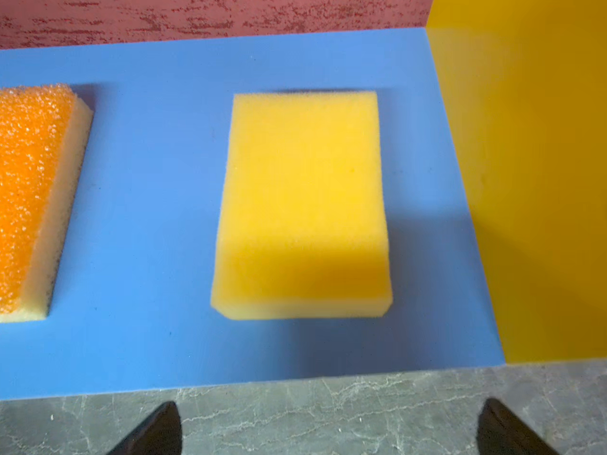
left-right and up-down from the gripper's centerline to the yellow sponge at (303, 231) (cm) ... left: 1.0, up: 3.3
hand lateral shift for the blue board at (135, 330) (cm) ... left: 8.7
camera range to the blue board at (135, 330) (cm) ... 14.7
the yellow sponge at (303, 231) forward offset from the gripper tips along the gripper's axis (cm) ... 5.6
